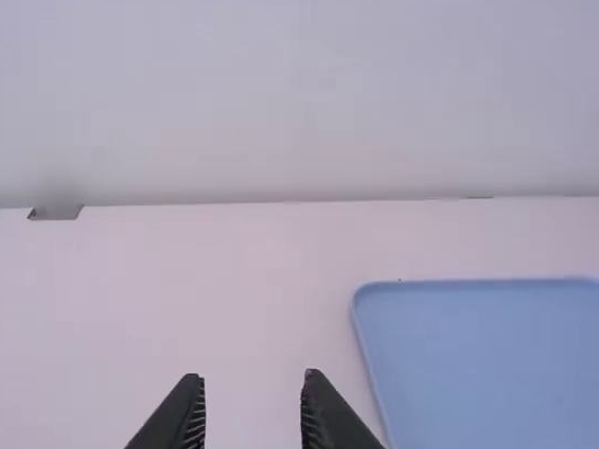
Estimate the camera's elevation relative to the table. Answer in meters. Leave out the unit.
0.30
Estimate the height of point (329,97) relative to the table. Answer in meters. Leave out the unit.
0.14
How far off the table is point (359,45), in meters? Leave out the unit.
0.19
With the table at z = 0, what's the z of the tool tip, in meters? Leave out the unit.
0.22
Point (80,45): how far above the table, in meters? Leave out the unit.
0.20
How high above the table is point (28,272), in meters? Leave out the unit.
0.00
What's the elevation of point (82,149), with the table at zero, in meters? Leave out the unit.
0.07
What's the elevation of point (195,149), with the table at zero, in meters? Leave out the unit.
0.07
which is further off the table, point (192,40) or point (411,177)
point (192,40)
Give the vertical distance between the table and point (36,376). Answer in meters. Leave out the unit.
0.00
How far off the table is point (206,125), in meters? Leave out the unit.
0.10
